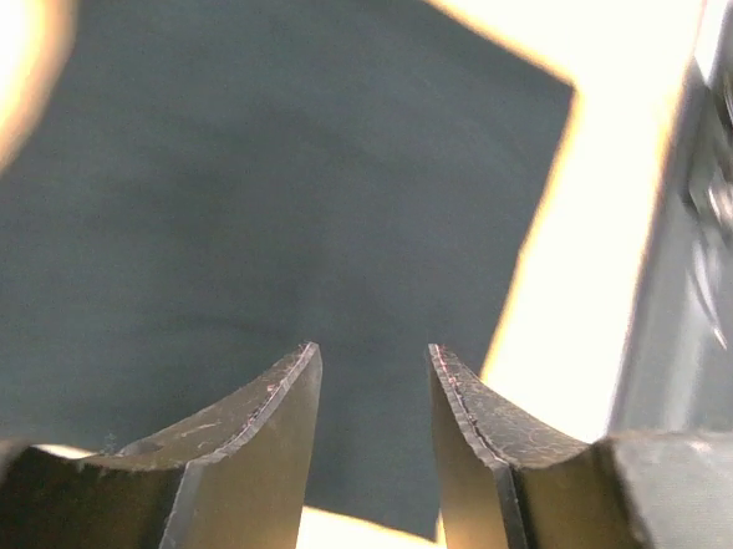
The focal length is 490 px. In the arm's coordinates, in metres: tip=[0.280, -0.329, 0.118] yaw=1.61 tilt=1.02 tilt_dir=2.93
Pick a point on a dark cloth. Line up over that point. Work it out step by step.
Dark cloth: at (264, 206)
Going straight down, the gripper lands at: (305, 349)
Gap right in the picture ~ -0.020 m
Gap up in the picture ~ 0.069 m
Picture right, in the arm's axes = (cos(yaw), sin(yaw)) = (cos(1.61), sin(1.61)) = (-0.039, 0.999)
Picture up, in the arm's axes = (-sin(yaw), cos(yaw)) = (-0.999, -0.039)
Move = gap right * picture right + gap up * picture up = -0.020 * (-0.039, 0.999) + 0.069 * (-0.999, -0.039) = (-0.068, -0.023) m
Goal = tip + move = (0.280, -0.329) + (-0.068, -0.023) = (0.212, -0.352) m
Length of the move = sqrt((-0.068)**2 + (-0.023)**2) = 0.072 m
Lined up before moving (within 0.02 m)? 0.072 >= 0.02, so no
